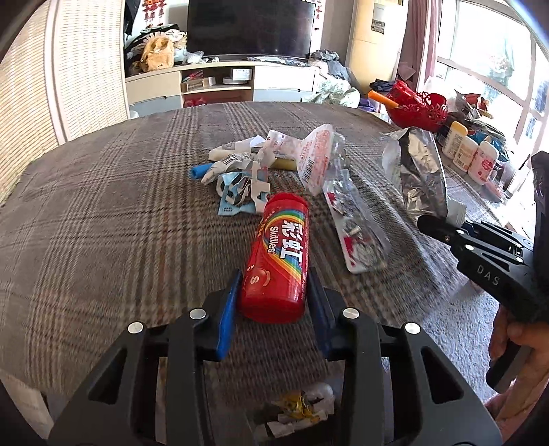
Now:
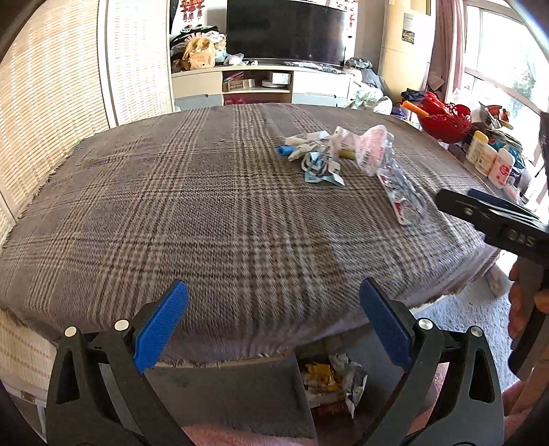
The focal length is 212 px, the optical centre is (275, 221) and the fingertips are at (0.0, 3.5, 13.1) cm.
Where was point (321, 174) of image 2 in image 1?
[240, 202]
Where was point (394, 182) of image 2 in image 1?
[347, 201]
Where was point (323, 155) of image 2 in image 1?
[242, 176]
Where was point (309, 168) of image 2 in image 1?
[226, 194]
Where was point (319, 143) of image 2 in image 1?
[242, 157]
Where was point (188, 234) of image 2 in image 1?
[83, 298]
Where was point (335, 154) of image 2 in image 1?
[263, 171]
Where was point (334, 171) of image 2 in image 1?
[259, 195]
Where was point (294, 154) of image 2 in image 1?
[206, 177]
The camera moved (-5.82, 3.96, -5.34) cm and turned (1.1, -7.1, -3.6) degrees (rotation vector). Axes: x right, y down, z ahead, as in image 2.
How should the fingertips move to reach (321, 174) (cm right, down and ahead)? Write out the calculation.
Match in image 1: (240, 202)
Lens distortion: small
With the camera's turn undone = (240, 202) rotated by (-1.1, 7.1, 3.6) degrees = (268, 205)
Shift in x = 268 - 321 = -53 px
Pixels from centre = 268 - 275 = -7 px
Depth = (focal length × move right - pixels from centre × move ahead) / shift = (212 × (-5.82) - (-7) × (-5.34)) / (-53) = (-1233.84 - 37.38) / (-53) = -1271.22 / (-53) = 24.0 cm
Right of the camera ≈ 5.4 cm
Down from the camera ≈ -5.5 cm
From the fingertips = (right, down, depth) - fingertips = (5.4, -5.5, 24.0) - (0.0, 3.5, 13.1) = (5.4, -9.0, 10.9) cm
Is that point where the fingertips would close? no
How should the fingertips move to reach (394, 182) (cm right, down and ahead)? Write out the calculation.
Match in image 1: (347, 201)
Lens distortion: too large to triangulate
Depth ≈ 23.4 cm
Right of the camera ≈ 15.0 cm
Down from the camera ≈ -5.0 cm
From the fingertips = (right, down, depth) - fingertips = (15.0, -5.0, 23.4) - (0.0, 3.5, 13.1) = (15.0, -8.5, 10.3) cm
Is that point where the fingertips would close? no
